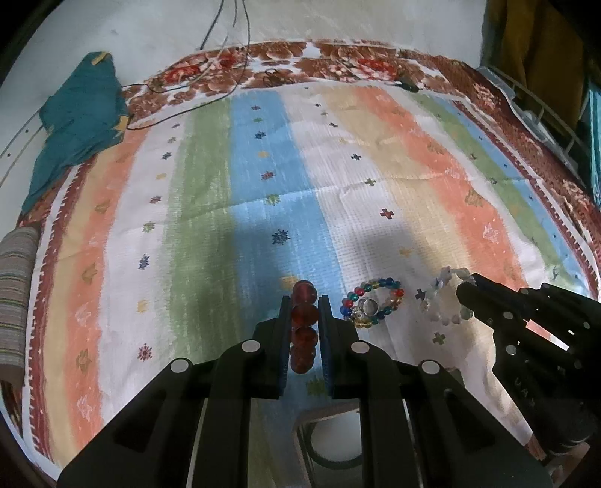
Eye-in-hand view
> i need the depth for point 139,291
about 9.1 inches
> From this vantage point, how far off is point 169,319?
about 8.6 inches
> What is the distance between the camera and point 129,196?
about 12.3 inches
